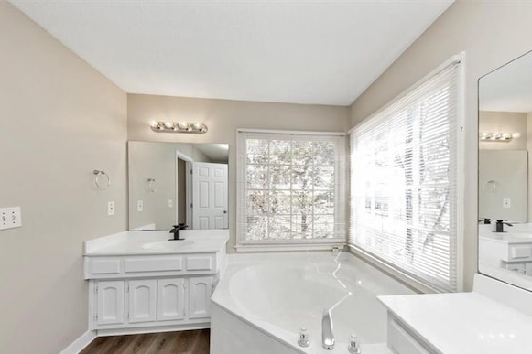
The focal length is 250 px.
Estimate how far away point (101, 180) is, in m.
2.32
